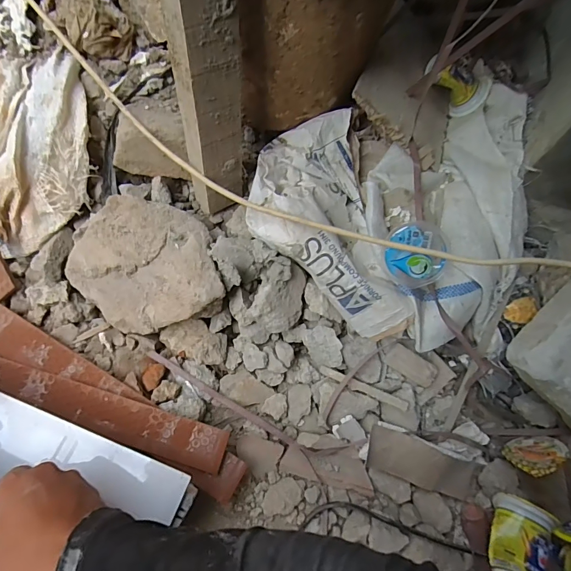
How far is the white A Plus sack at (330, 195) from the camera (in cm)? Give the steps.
Edge pixels: (308, 120), (378, 339)
Real span ≈ 29.7 cm
Span in pixels = sqrt((378 - 308)^2 + (339 - 120)^2) = 230 px
Focal length ≈ 380 px
Depth = focal length * real span / span in pixels = 380 * 29.7 / 230 = 49.1 cm
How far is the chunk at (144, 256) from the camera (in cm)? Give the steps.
Edge pixels: (64, 273), (219, 273)
Real span ≈ 20.7 cm
Span in pixels = 219 - 64 = 155 px
Depth = focal length * real span / span in pixels = 380 * 20.7 / 155 = 50.7 cm
